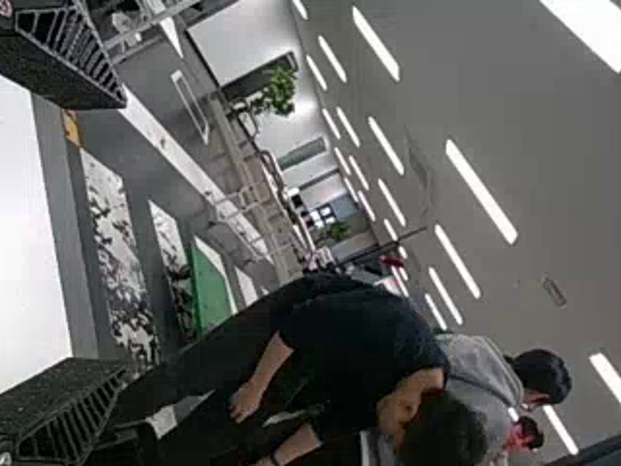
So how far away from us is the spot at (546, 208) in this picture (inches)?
133.8 in

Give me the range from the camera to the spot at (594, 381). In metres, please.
3.960 m

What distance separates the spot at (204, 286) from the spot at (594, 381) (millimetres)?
3604 mm

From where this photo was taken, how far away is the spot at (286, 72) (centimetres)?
653.1 cm

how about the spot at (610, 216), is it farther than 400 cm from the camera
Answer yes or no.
no

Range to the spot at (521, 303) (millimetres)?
4838 mm

